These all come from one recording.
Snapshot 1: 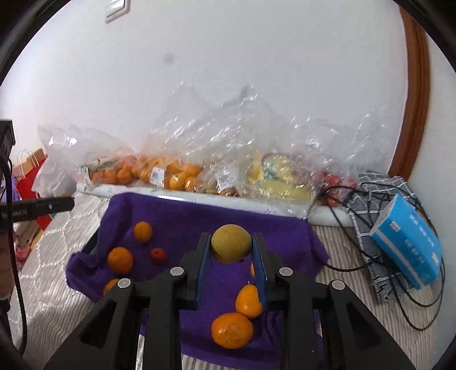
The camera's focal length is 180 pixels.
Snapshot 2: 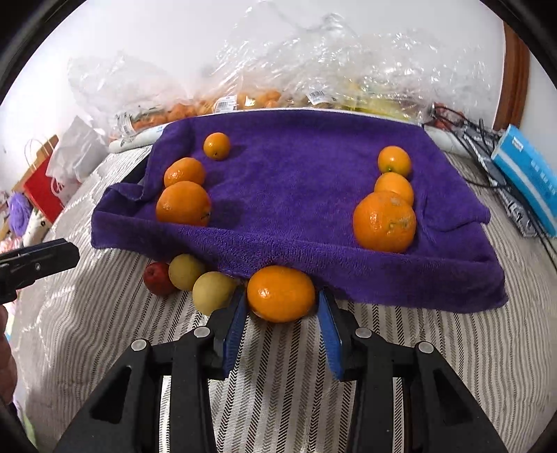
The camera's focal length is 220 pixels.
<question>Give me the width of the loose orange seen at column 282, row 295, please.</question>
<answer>approximately 36 mm</answer>
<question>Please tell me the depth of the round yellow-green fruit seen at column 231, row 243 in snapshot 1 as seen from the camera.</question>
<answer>approximately 105 mm</answer>
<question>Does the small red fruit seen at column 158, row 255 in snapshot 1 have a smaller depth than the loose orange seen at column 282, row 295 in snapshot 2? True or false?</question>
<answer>false</answer>
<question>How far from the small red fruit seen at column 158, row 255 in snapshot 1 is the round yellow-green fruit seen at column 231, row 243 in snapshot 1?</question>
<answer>approximately 163 mm</answer>
